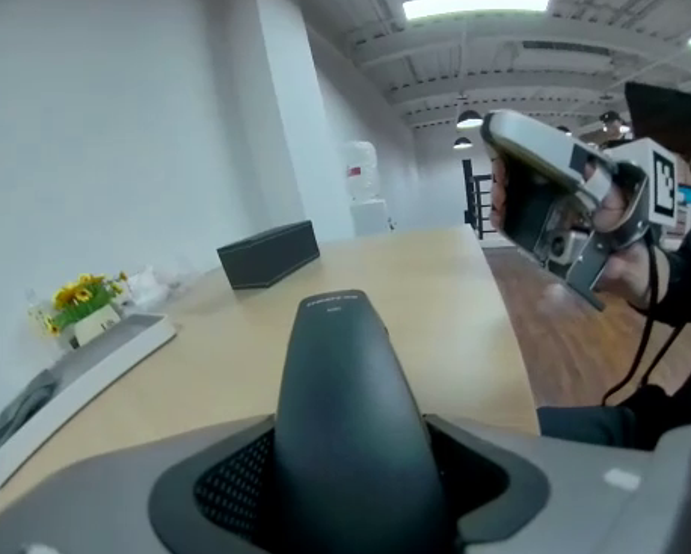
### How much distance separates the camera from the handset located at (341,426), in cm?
It's about 8.3 centimeters away.

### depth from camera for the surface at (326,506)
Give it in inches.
Roughly 2.2 inches.

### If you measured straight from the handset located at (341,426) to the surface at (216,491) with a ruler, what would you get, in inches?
It comes to 2.1 inches.

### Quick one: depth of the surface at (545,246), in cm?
Roughly 16.6 centimeters.

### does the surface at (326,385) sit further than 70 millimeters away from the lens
yep

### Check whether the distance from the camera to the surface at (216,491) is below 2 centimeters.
nope

